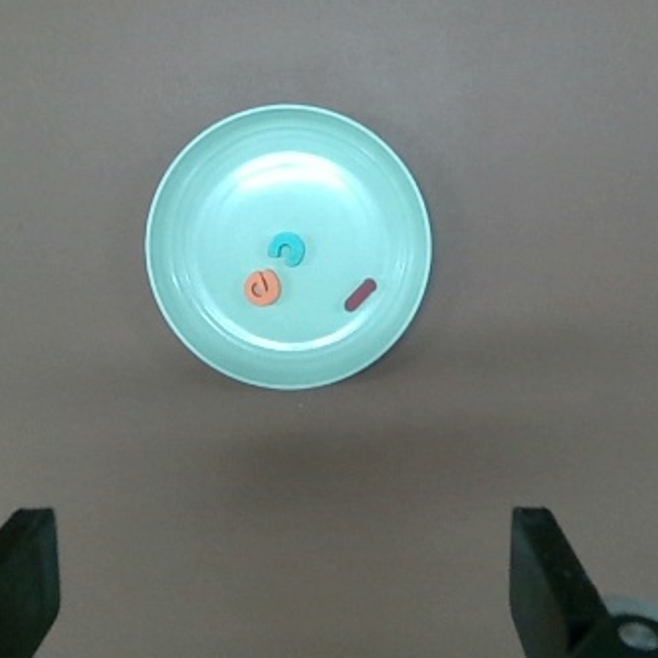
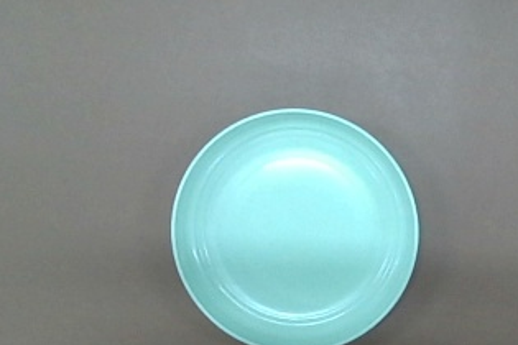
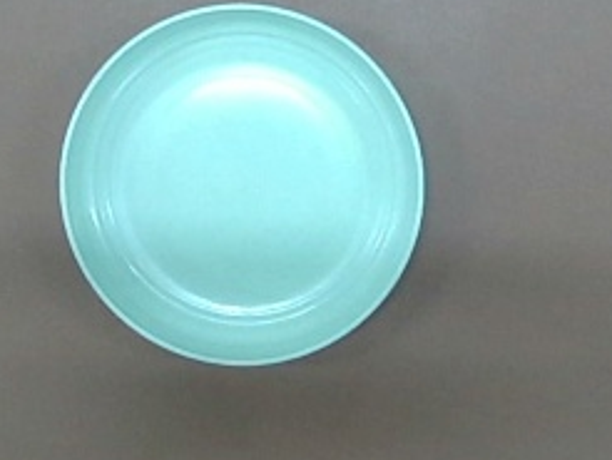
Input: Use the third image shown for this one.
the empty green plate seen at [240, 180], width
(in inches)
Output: 7.8
